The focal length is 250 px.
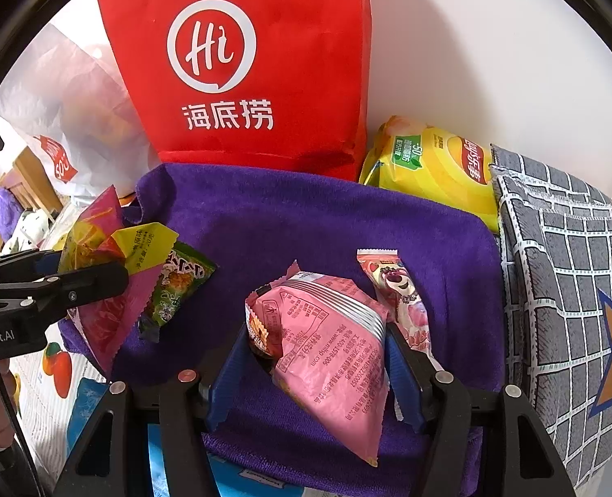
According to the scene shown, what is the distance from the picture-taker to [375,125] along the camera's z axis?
262 mm

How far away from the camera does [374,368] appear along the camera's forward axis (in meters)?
0.087

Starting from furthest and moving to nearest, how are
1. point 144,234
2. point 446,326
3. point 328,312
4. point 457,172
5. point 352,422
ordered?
point 457,172 → point 446,326 → point 144,234 → point 328,312 → point 352,422

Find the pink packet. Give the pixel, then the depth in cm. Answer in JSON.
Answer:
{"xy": [331, 364], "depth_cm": 8.6}

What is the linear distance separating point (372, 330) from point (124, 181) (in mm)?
331

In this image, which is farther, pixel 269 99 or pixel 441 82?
pixel 441 82

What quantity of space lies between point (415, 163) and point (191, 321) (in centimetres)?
22.4

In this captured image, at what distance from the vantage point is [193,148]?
22.3 cm

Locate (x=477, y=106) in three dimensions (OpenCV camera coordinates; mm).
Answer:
(192, -166, 203)

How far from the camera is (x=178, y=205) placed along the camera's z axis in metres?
0.245

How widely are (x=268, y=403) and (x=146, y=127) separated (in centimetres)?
28.3

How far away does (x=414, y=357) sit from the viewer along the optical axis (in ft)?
0.268

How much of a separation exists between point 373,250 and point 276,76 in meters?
0.146

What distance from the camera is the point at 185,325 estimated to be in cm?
17.0

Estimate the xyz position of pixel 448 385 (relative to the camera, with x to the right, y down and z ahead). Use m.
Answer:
(0.046, 0.044, 0.062)

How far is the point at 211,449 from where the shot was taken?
0.094 m

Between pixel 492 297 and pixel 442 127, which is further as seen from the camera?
pixel 442 127

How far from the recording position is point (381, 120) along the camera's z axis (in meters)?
0.256
